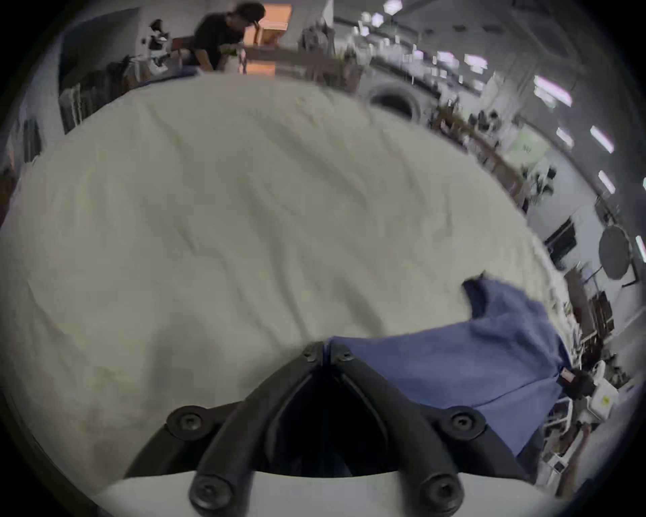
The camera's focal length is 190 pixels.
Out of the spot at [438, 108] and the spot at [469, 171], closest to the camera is the spot at [469, 171].
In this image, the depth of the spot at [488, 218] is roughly 35.3 cm.
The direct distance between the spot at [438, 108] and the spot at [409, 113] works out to 25.7 cm.
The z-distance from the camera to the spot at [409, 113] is 106.8 cm.
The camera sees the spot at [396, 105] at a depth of 103.8 cm.
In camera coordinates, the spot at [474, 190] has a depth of 42.5 cm.
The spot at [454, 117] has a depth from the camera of 98.5 cm.
